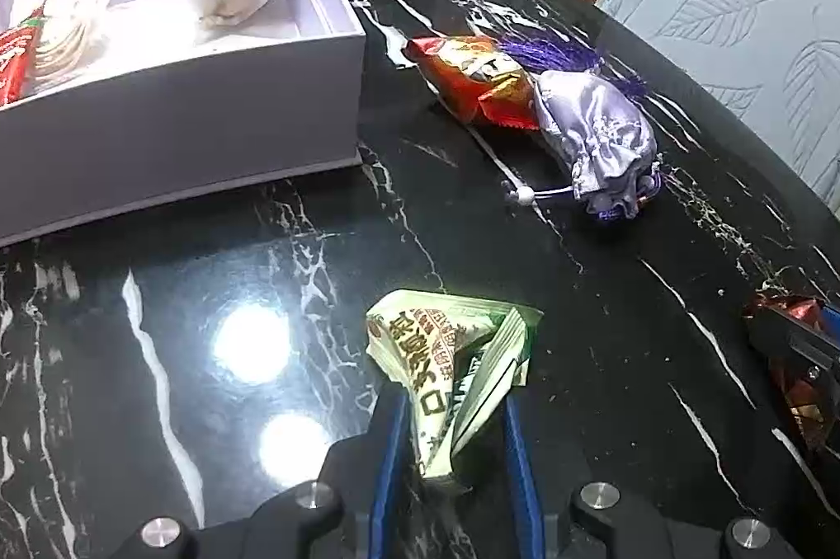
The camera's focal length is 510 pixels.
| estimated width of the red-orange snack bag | 0.037 meters |
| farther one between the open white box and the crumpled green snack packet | the open white box |
